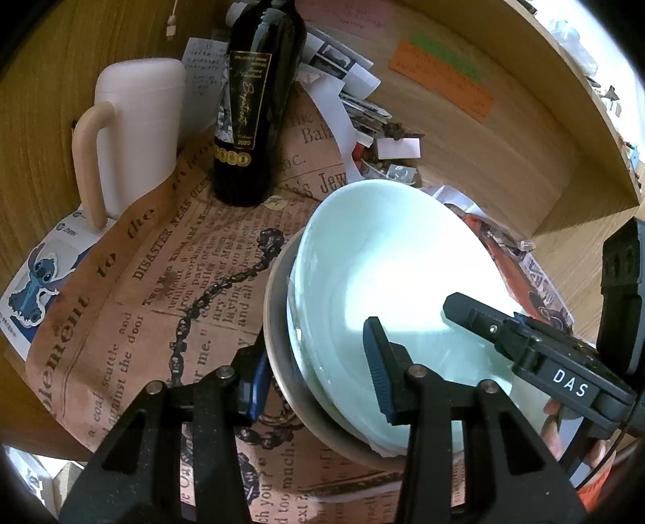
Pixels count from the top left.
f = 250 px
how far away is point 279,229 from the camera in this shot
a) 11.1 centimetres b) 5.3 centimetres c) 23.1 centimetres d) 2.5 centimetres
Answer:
c
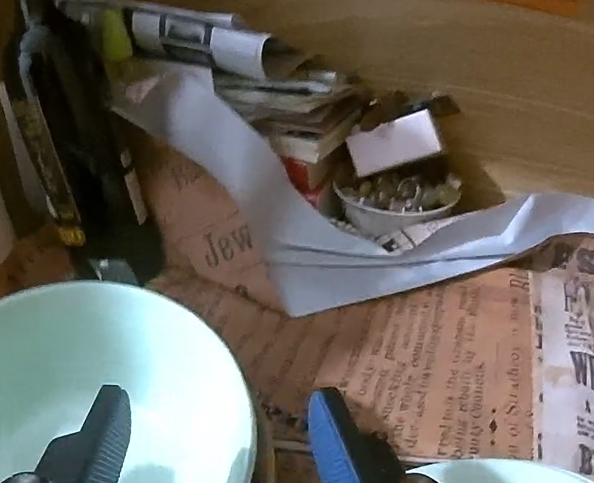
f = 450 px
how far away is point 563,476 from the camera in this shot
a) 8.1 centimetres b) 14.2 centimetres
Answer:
b
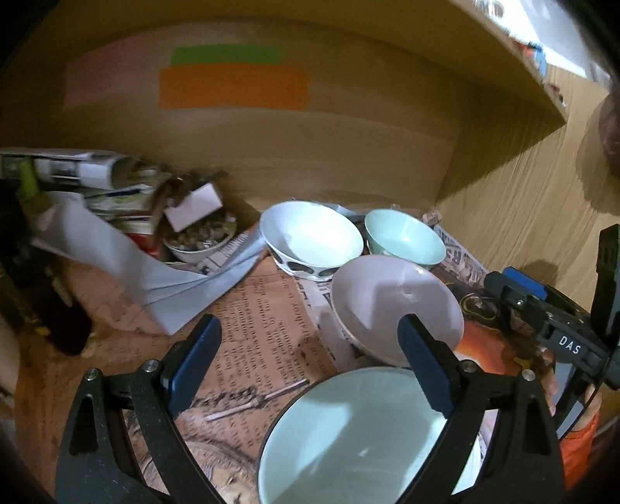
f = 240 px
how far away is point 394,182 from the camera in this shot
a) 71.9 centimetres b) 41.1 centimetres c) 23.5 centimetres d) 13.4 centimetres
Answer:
b
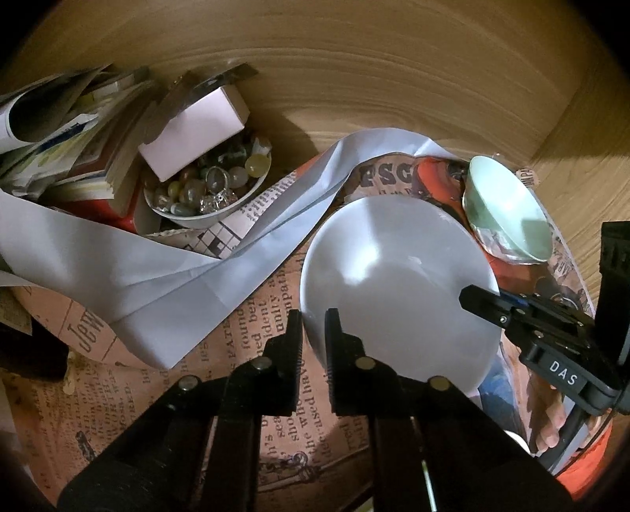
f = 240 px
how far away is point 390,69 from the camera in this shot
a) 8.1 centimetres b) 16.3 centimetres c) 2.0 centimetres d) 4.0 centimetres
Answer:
b
